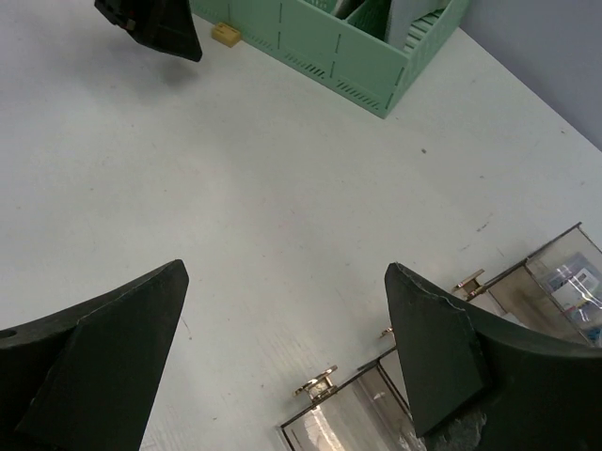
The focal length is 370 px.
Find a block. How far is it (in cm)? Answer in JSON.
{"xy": [227, 35], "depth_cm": 47.6}
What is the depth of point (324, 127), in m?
0.439
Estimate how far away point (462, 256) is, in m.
0.379
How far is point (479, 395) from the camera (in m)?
0.074
